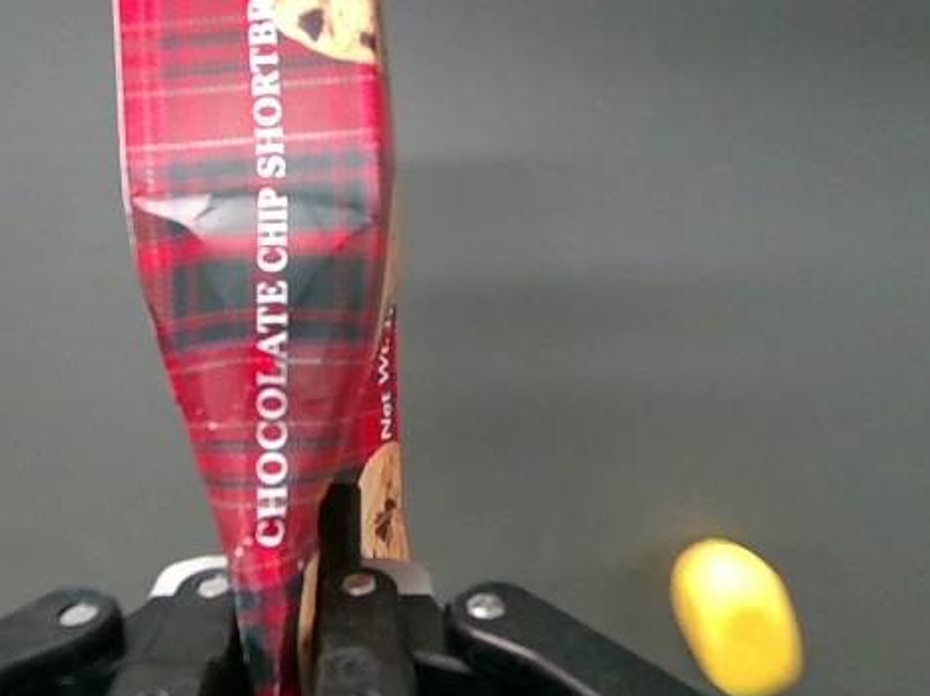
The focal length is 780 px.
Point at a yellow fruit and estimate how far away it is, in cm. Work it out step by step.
Position in the image: (735, 617)
Opposite edges: (686, 643), (788, 592)
Apparent size = sqrt((788 - 686)^2 + (643 - 592)^2) = 114 px
True size ≈ 6.2 cm
Depth = focal length * true size / apparent size = 780 * 6.2 / 114 = 42.4 cm
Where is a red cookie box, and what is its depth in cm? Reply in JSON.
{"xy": [266, 256], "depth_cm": 10.1}
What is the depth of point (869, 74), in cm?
39.9
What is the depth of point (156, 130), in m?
0.104
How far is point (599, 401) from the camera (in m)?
0.427
